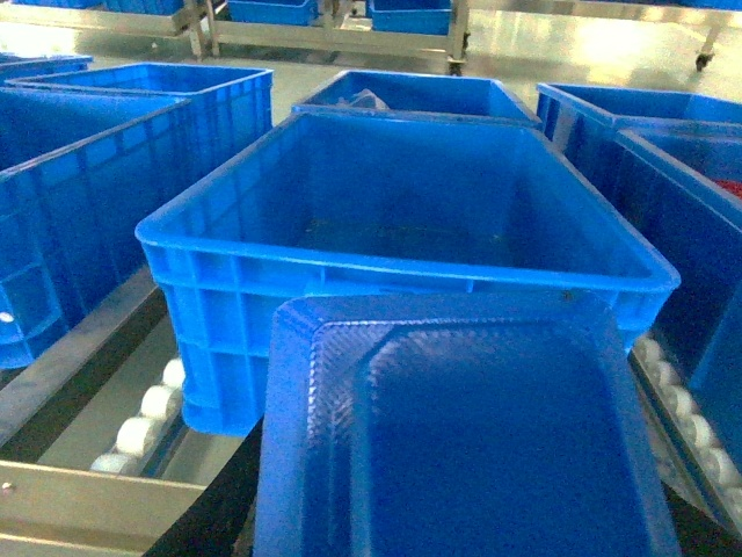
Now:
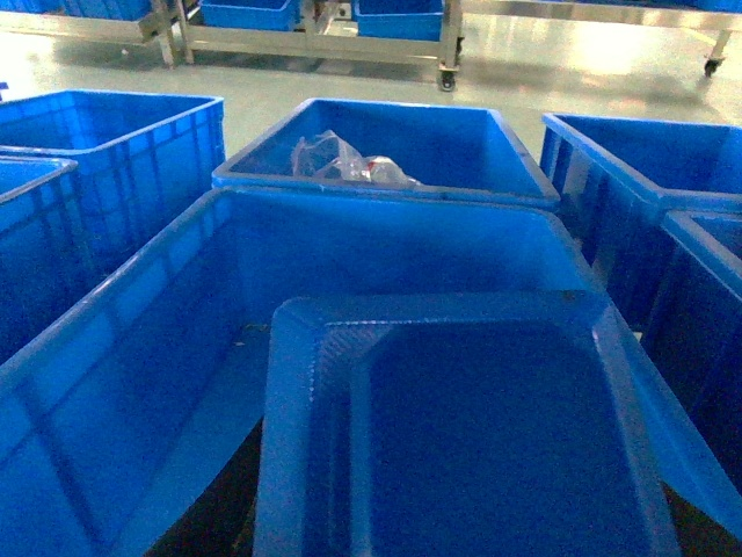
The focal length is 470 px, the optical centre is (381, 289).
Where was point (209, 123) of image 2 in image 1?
[262, 89]
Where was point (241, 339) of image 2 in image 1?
[310, 227]
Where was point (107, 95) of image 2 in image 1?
[176, 67]
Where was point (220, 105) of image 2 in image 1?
[270, 75]
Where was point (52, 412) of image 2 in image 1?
[241, 199]
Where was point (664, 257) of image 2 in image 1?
[617, 160]
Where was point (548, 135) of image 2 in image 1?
[541, 99]
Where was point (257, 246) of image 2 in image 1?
[324, 157]
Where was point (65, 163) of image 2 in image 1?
[180, 99]
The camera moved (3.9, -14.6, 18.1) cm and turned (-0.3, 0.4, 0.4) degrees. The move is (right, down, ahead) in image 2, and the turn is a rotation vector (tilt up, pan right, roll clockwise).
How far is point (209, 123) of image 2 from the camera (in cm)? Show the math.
Match in image 1: (262, 89)
Lens distortion: small
Without the rotation = (262, 89) rotated by (0.3, -0.4, -0.4) degrees = (257, 87)
Parallax in x = 257 - 209 = 48 px
Pixels from centre = 257 - 381 = -124 px
Depth = (focal length * move right - pixels from centre * move ahead) / parallax = (470 * 3.9 - (-124) * 18.1) / 48 = (1833 - (-2244.4)) / 48 = 4077.4 / 48 = 84.9 cm
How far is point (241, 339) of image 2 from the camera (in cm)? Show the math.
Match in image 1: (310, 227)
Lens distortion: small
Without the rotation = (310, 227) rotated by (0.3, -0.4, -0.4) degrees = (306, 225)
Parallax in y = 225 - 339 = -114 px
Pixels from centre = 225 - 289 = -64 px
Depth = (focal length * move down - pixels from centre * move ahead) / parallax = (470 * (-14.6) - (-64) * 18.1) / (-114) = (-6862 - (-1158.4)) / (-114) = -5703.6 / (-114) = 50.0 cm
